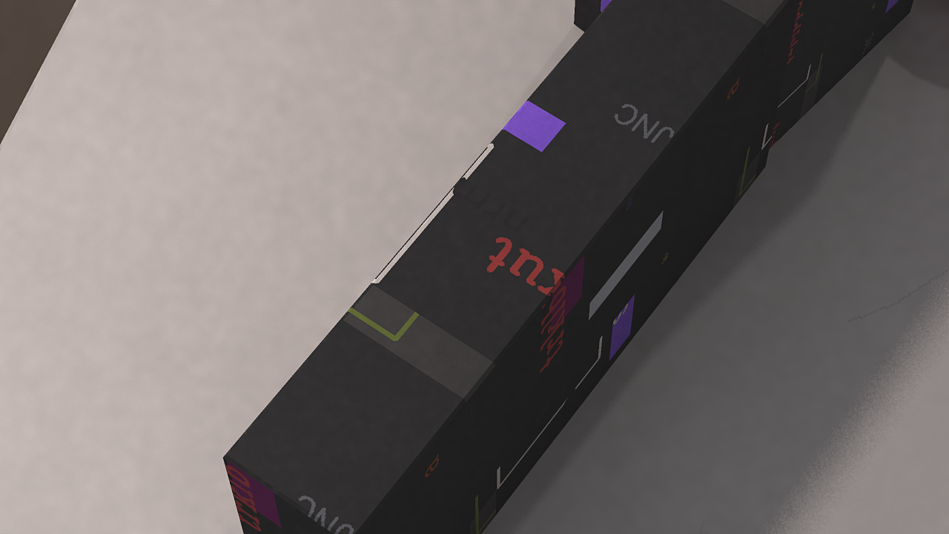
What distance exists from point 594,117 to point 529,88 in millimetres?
115

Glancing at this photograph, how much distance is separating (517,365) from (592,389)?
83mm

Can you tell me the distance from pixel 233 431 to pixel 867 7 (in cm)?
21.5

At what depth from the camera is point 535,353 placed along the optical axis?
517 mm

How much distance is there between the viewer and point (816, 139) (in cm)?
62.8

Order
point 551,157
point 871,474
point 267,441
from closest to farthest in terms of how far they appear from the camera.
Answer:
point 267,441, point 551,157, point 871,474

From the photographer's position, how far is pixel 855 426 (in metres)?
0.583

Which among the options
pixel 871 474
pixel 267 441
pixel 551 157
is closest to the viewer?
pixel 267 441

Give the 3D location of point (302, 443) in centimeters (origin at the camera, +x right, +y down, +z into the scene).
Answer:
(-3.9, 4.0, 48.3)

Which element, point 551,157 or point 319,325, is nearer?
point 551,157

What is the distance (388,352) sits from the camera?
494mm

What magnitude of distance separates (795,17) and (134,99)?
0.659ft

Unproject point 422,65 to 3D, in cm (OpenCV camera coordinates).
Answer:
(-1.6, -6.0, 64.2)

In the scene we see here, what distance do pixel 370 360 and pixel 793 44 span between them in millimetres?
163

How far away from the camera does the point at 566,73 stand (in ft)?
1.742

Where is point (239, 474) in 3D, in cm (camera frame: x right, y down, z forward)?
(-5.3, 4.7, 48.4)

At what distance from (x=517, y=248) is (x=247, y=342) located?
0.119 m

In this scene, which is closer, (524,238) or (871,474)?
(524,238)

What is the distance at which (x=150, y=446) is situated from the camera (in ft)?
1.909

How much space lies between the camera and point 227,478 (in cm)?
57.7

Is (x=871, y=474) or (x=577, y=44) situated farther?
(x=871, y=474)

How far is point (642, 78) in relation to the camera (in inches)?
20.86

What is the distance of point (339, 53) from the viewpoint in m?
0.644
